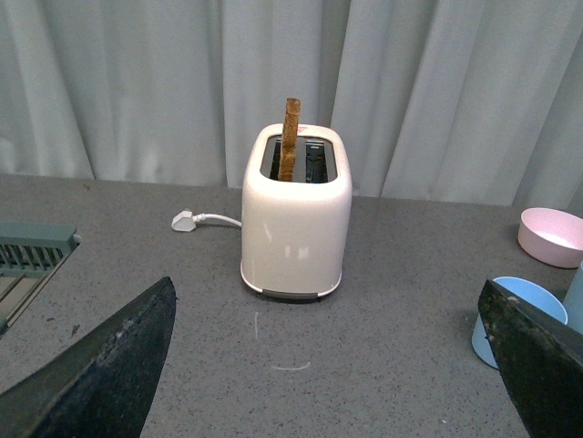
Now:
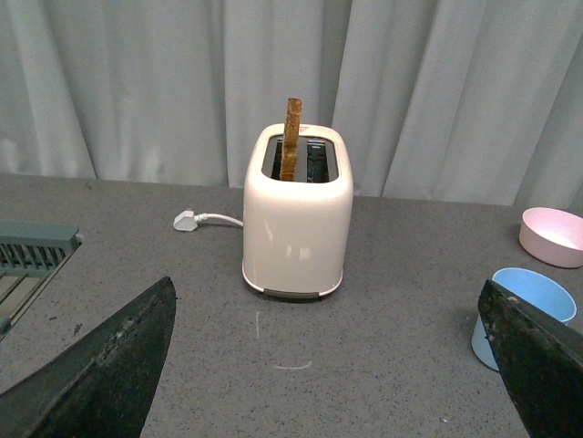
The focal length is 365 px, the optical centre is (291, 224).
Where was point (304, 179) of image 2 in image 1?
[303, 179]
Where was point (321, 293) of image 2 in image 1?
[319, 293]
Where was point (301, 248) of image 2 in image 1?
[300, 249]
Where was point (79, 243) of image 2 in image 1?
[77, 243]
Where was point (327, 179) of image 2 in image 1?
[326, 179]
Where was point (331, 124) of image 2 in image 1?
[329, 124]
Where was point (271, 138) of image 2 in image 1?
[269, 138]
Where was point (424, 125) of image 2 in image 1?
[422, 125]
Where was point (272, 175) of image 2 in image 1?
[271, 175]
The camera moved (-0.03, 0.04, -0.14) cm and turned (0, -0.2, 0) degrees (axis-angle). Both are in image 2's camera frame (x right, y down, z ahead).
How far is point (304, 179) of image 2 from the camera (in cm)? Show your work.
Match in image 1: (303, 179)
Lens distortion: small
Without the rotation = (303, 179) rotated by (0, 0.2, 0) degrees = (304, 179)
Disparity in x = 304 - 304 = 0 px, too small to triangulate
Depth ~ 41.3 cm
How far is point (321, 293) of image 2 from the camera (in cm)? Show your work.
Match in image 1: (319, 293)
Lens distortion: small
Without the rotation = (319, 293) rotated by (0, 0.2, 0) degrees = (320, 293)
Disparity in x = 320 - 321 = -1 px, too small to triangulate
Depth ~ 46.8 cm
